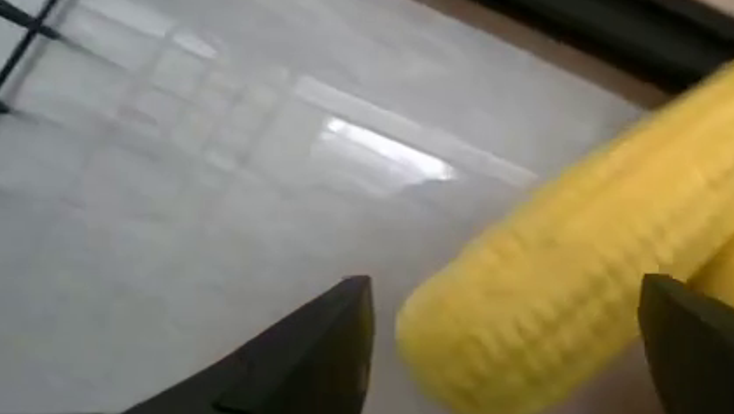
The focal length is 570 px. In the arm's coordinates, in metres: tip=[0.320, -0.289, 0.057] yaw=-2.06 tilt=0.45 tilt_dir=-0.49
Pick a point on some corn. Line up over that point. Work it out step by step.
Corn: at (515, 323)
Where the gripper would land: (502, 297)
Offset right in the image ≈ 0.003 m
Offset up in the image ≈ -0.005 m
Image right, in the arm's axes = (cos(yaw), sin(yaw)) = (cos(-2.06), sin(-2.06)) = (-0.470, -0.883)
Image up, in the arm's axes = (-sin(yaw), cos(yaw)) = (0.883, -0.470)
Move = offset right × image right + offset up × image up = 0.003 × (-0.470, -0.883) + (-0.005) × (0.883, -0.470) = (-0.006, 0.000) m
New position = tip + move = (0.320, -0.289) + (-0.006, 0.000) = (0.314, -0.289) m
Distance to move = √((-0.006)² + 0.000²) = 0.006 m
Already lined up (within 0.02 m)? 0.006 < 0.02, so yes
